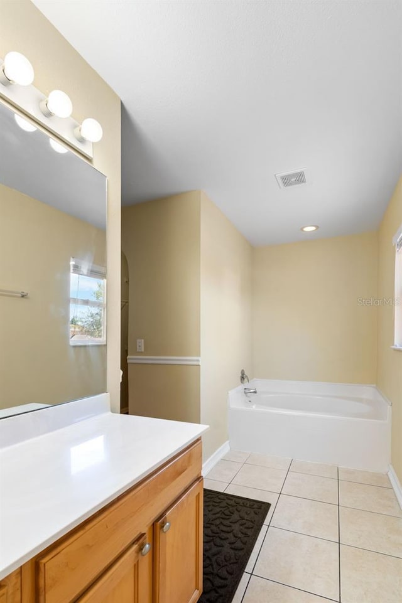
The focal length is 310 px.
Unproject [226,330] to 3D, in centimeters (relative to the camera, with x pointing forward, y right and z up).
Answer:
(331, 27, -30)

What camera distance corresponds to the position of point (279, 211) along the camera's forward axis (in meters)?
3.20

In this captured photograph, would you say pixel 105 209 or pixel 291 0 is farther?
pixel 105 209

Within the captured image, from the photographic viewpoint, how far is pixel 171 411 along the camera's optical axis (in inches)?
107

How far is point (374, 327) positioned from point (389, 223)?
1.33m

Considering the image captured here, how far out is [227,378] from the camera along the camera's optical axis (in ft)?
10.9

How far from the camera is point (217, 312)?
3.08 metres

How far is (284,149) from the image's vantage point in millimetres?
2109

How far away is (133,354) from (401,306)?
2.32 m

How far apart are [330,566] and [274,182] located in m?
2.54

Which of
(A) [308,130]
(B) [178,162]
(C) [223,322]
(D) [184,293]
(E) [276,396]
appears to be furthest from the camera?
(E) [276,396]

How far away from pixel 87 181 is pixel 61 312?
0.62m

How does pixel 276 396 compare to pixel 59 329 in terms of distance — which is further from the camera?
pixel 276 396

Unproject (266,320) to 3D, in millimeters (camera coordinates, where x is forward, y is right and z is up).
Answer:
(4336, 905, -260)

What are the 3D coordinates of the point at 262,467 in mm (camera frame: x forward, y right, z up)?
(2791, 549, -1477)

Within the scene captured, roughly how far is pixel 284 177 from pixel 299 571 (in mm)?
2527

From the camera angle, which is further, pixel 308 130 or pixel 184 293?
pixel 184 293

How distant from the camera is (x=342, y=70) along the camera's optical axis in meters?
1.47

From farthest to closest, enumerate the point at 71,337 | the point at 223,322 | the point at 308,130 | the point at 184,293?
the point at 223,322
the point at 184,293
the point at 308,130
the point at 71,337

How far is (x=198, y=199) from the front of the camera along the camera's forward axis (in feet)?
8.95

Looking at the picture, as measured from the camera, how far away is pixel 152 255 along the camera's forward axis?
2.89 meters

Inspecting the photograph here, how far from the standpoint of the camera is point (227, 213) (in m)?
3.26

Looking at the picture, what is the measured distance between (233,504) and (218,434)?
2.61 feet
